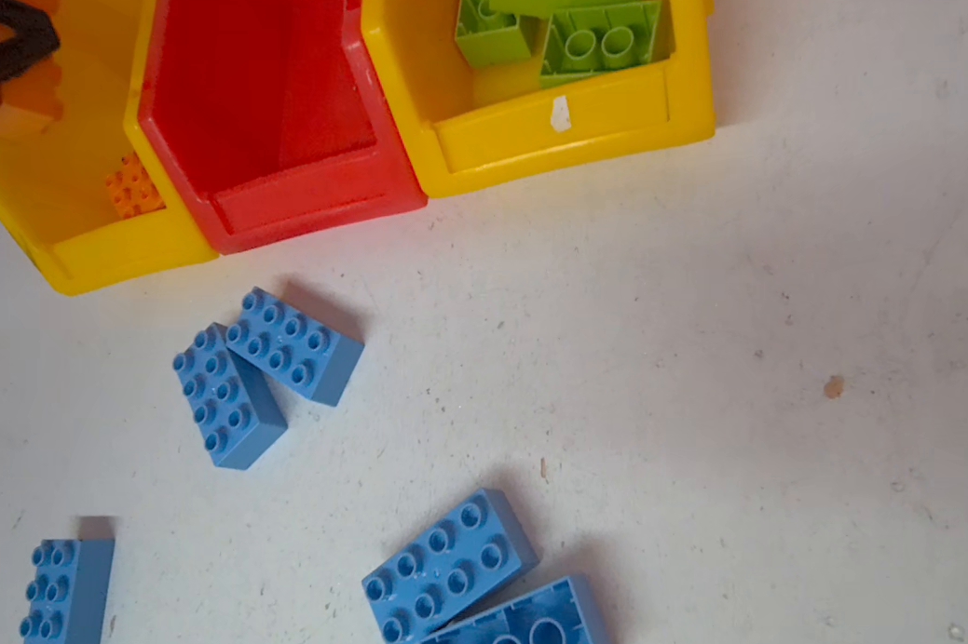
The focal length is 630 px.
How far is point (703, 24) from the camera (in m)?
0.22
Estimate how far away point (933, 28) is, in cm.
24.1
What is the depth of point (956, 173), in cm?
22.5
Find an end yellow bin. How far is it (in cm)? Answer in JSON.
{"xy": [487, 131], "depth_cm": 25.3}
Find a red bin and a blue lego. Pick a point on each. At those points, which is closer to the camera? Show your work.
Red bin: at (264, 120), depth ≈ 34.3 cm
Blue lego: at (475, 550), depth ≈ 23.7 cm
Depths: 23.7 < 34.3
Closer to the camera: blue lego
